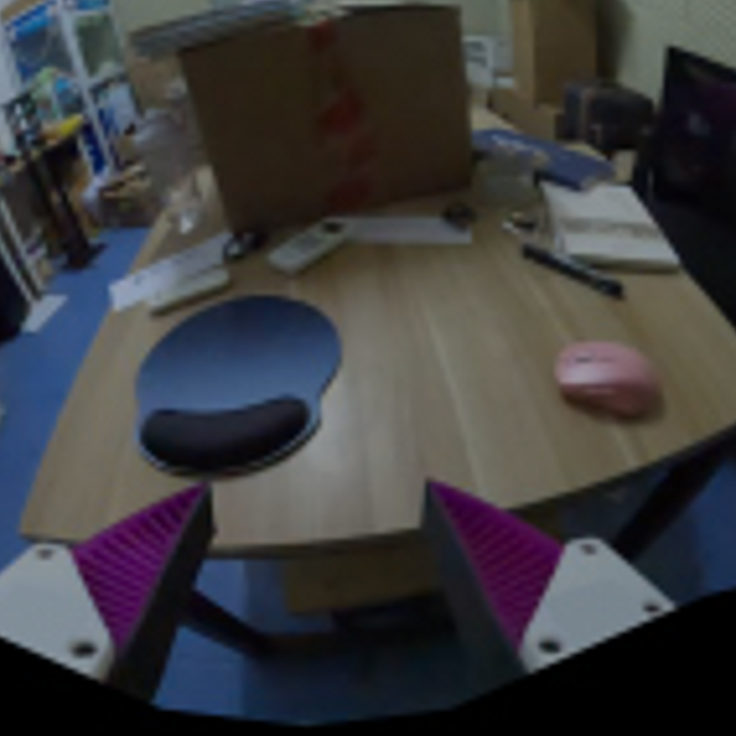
Locate a large cardboard box and estimate the distance from the camera (inches).
(323,106), 22.1 inches
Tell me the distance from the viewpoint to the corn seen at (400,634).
The camera can't see the corn from here.
Give a pixel on a pink mouse, and its distance along the optical axis in inches.
(609,380), 14.0 inches
